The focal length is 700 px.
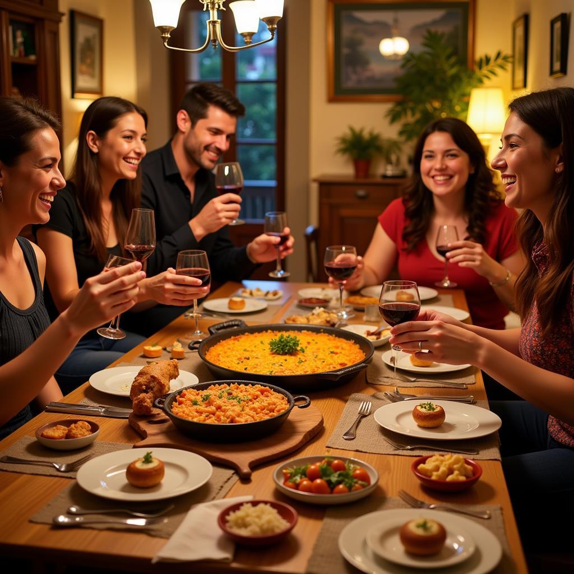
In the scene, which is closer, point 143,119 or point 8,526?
point 8,526

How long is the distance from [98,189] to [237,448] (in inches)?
63.2

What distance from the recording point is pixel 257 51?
6086 millimetres

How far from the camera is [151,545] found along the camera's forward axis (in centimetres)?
111

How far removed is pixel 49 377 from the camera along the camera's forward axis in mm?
1579

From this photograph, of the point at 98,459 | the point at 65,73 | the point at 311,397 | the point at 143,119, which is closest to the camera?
the point at 98,459

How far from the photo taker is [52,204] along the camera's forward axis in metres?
2.58

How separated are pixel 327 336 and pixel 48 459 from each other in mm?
992

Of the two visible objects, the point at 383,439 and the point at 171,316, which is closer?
the point at 383,439

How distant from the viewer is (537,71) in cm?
460

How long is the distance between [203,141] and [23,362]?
83.0 inches

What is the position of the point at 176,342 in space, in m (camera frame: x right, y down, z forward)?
(-0.34, 0.17, 2.15)

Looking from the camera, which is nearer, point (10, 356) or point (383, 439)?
point (383, 439)

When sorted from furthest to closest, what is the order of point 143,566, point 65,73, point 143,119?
point 65,73, point 143,119, point 143,566

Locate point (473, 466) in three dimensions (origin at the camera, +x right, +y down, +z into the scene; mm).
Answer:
(353, 338, 1314)

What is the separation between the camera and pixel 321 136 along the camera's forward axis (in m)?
5.91

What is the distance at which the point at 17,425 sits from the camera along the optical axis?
184 cm

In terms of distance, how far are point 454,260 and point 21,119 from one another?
162cm

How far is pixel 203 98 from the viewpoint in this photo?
350 cm

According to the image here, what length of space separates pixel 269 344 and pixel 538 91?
1.03 m

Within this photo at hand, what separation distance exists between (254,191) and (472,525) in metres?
5.36

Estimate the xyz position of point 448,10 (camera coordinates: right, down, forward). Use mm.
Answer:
(1268, -2177, 5477)

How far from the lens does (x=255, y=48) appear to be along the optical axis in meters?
6.07
